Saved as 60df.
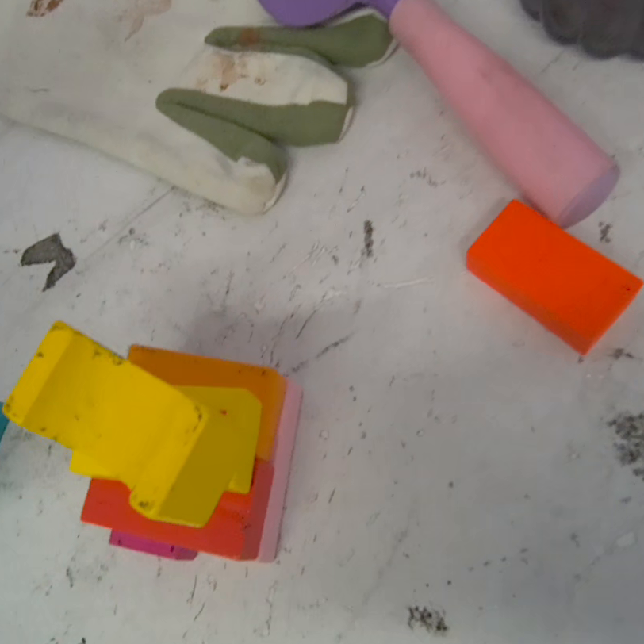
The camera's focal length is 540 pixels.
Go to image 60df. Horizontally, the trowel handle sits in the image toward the right.
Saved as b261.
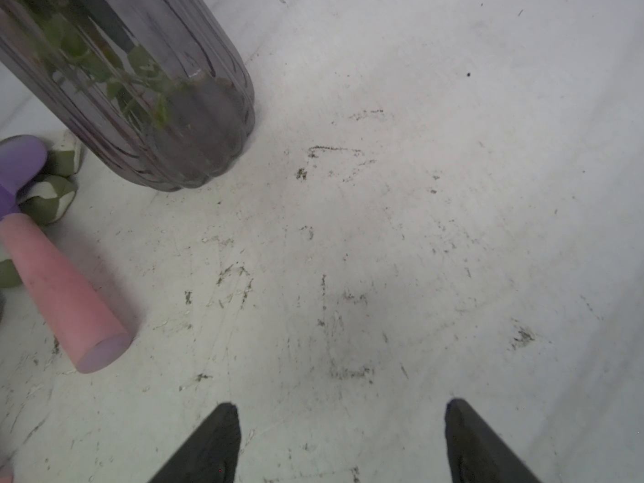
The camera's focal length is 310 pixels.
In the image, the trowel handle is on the left.
